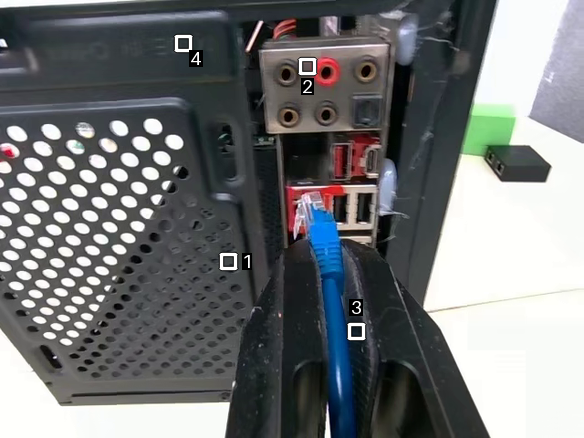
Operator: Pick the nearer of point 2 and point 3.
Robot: Point 3 is closer to the camera.
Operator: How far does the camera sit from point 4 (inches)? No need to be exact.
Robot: Looks like 4 inches.
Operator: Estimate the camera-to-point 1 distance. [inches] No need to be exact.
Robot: Depth: 6 inches.
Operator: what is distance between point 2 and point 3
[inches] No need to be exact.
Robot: That's roughly 3 inches.
